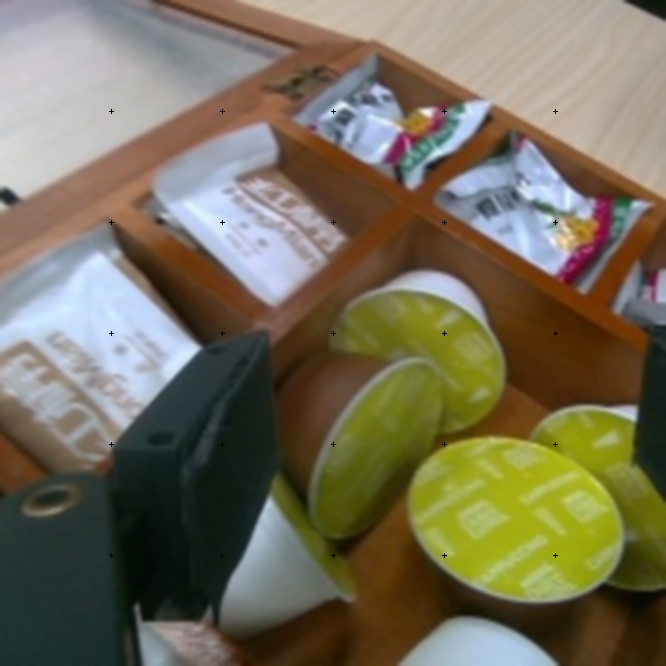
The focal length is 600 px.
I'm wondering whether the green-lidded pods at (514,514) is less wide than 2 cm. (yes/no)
no

